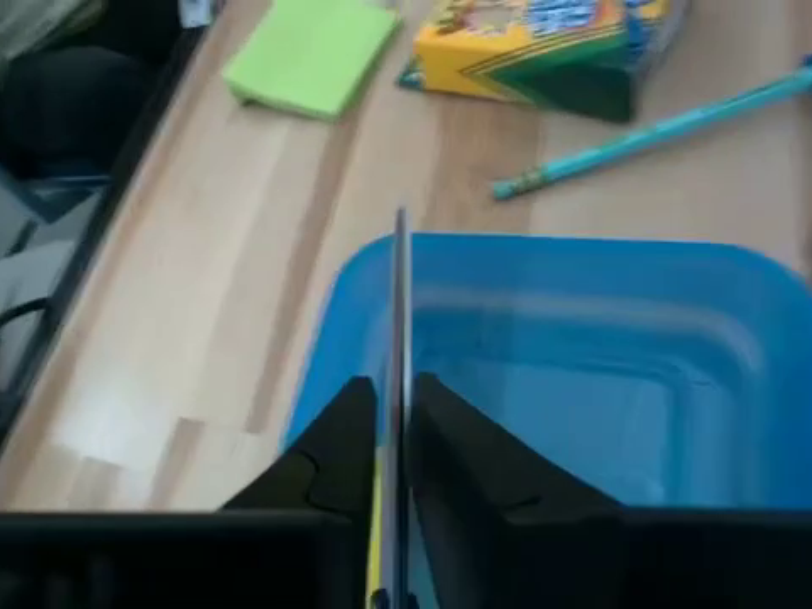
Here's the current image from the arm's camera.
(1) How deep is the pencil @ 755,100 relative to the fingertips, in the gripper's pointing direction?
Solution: 12.0 centimetres
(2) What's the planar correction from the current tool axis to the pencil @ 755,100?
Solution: 14.4 centimetres to the right; 5.7 centimetres up
